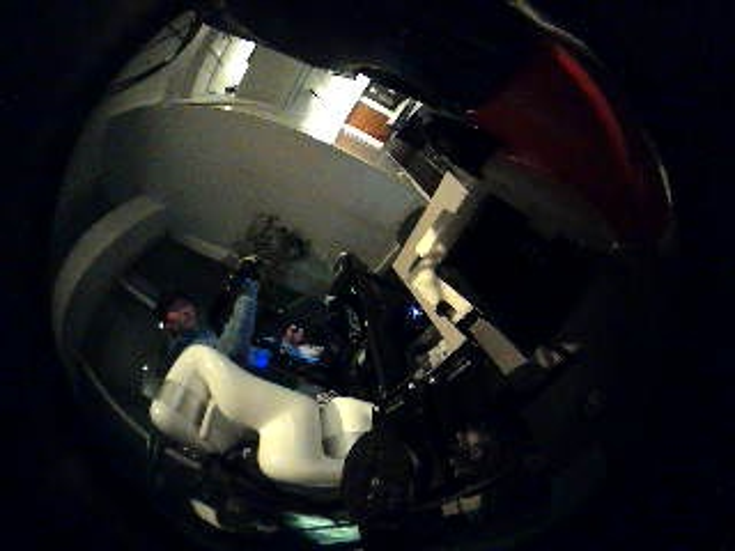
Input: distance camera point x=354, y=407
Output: About 0.27 m.
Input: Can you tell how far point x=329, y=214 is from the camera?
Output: About 1.85 m.
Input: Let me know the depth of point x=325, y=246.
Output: About 2.12 m.
